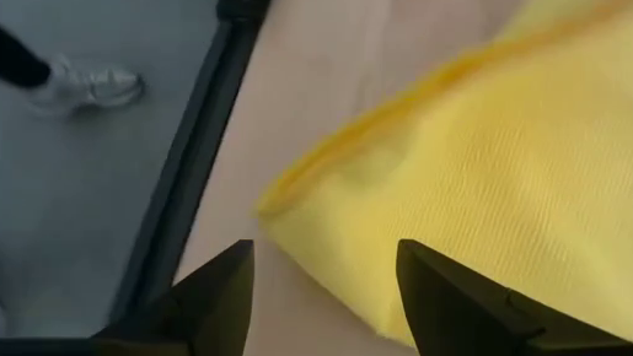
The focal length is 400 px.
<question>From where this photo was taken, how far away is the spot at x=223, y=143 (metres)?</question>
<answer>0.171</answer>
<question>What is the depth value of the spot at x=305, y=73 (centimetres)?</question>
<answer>18.5</answer>
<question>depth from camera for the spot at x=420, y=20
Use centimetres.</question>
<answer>19.7</answer>
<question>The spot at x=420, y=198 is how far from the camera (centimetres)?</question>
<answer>16.3</answer>
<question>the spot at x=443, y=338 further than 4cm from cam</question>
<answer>yes</answer>
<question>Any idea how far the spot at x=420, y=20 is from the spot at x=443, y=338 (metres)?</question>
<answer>0.161</answer>
